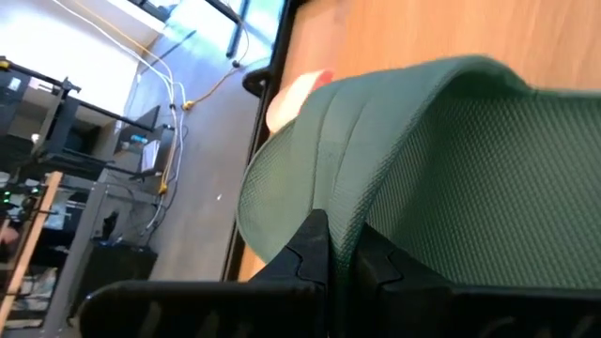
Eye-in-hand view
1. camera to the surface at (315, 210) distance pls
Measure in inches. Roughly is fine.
4 in
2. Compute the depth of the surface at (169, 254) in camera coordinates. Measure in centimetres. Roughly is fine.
253 cm
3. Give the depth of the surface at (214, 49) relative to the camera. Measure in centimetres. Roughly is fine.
316 cm
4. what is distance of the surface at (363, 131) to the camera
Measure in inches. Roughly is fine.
4 in
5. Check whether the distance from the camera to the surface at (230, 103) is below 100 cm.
no
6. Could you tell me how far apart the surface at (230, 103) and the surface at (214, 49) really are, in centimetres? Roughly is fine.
93 cm
